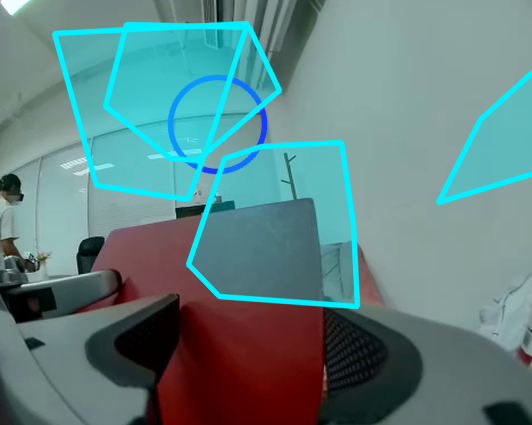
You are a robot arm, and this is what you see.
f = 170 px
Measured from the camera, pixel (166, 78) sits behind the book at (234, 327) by 1.54 m.
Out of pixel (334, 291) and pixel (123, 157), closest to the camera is pixel (334, 291).
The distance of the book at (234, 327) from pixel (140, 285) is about 0.08 m.
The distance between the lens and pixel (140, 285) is 0.10 m.
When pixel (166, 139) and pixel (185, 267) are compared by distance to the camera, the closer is pixel (185, 267).
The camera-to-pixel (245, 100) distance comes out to 1.79 m.
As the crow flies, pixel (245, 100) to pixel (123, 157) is 1.54 m.
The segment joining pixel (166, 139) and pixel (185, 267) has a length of 1.98 m.
